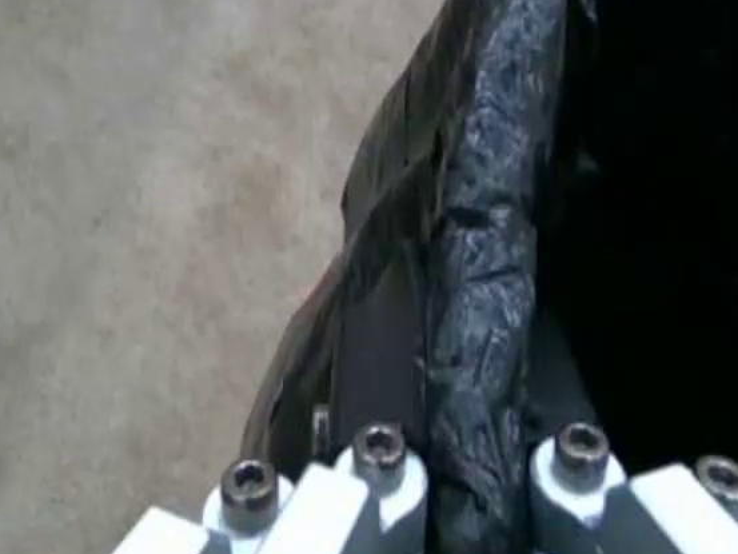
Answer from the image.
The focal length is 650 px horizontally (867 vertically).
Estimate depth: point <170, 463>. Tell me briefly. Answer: 0.491 m from the camera.
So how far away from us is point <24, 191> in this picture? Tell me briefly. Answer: About 0.576 m.
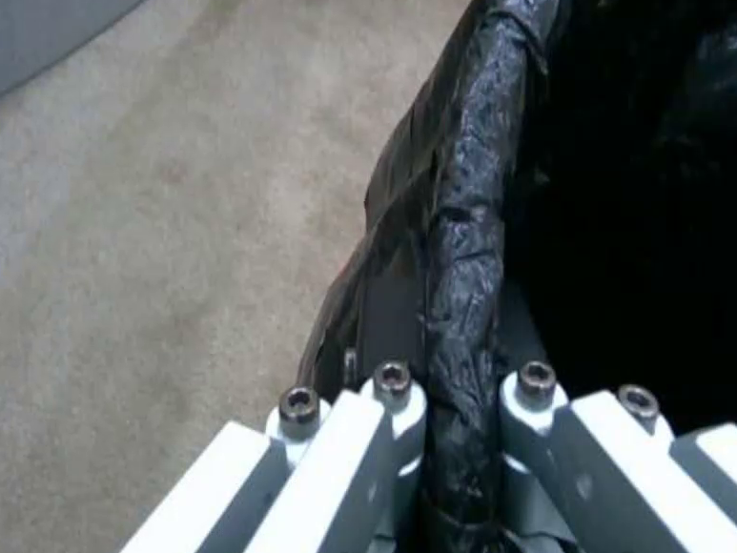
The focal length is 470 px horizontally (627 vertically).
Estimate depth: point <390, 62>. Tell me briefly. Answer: 0.909 m from the camera.
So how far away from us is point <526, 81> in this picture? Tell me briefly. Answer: About 0.113 m.
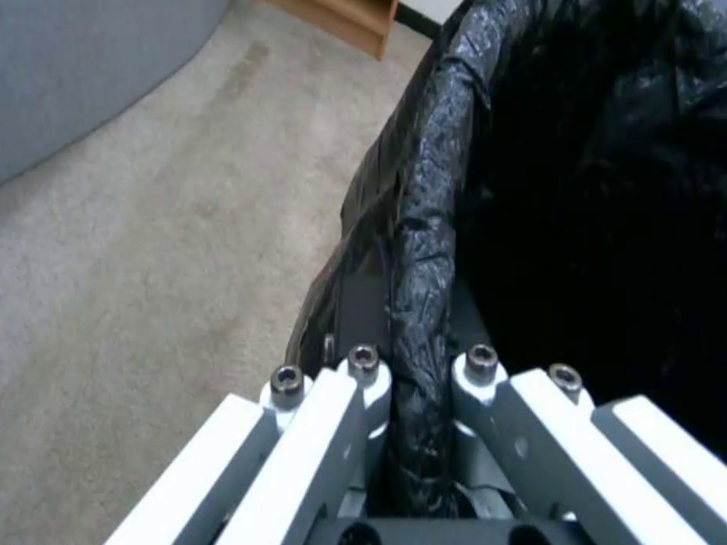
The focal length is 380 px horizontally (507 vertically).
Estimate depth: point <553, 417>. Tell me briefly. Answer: 0.069 m from the camera.
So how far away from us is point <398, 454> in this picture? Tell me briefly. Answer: About 0.088 m.
